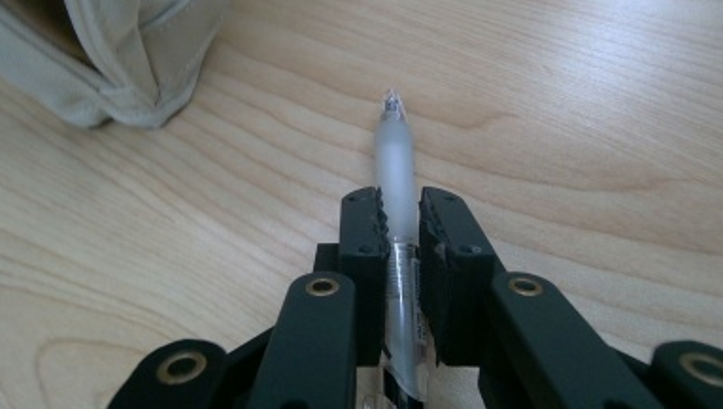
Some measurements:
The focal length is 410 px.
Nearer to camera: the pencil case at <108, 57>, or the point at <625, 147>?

The pencil case at <108, 57>, it seems.

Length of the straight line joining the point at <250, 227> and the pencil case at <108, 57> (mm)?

Estimated: 58 millimetres.

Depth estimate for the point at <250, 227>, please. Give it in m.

Close to 0.120 metres.

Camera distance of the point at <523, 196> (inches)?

The point at <523, 196> sits about 4.8 inches away.

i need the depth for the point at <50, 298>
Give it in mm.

112 millimetres, roughly.

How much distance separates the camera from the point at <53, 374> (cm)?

10.3 centimetres, roughly.

